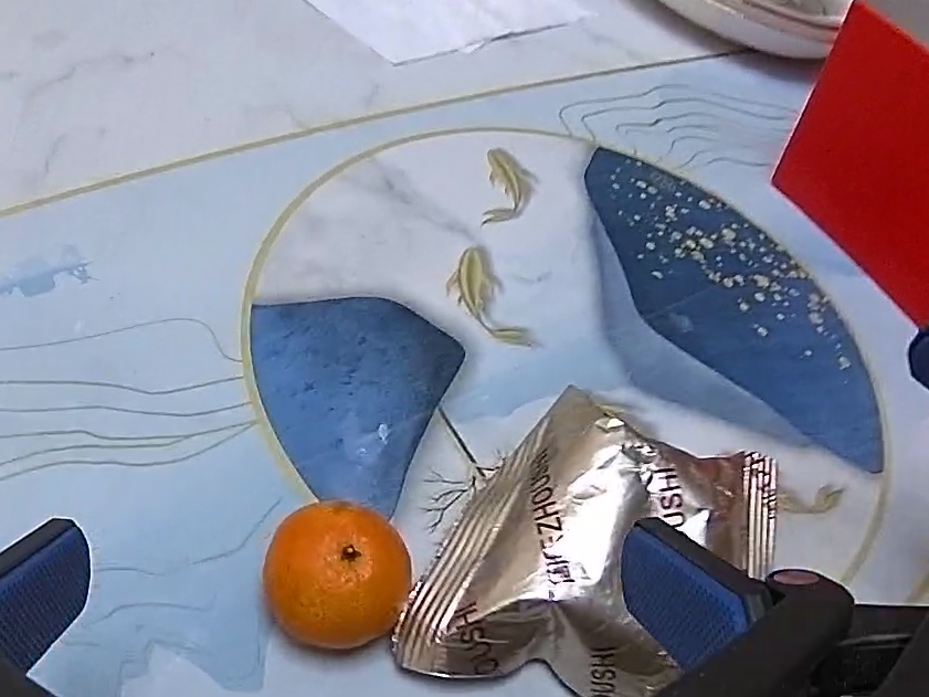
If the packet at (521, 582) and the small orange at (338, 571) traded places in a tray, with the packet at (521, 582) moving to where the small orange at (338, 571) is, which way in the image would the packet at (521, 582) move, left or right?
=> left
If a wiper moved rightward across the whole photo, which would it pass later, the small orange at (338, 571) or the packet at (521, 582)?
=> the packet
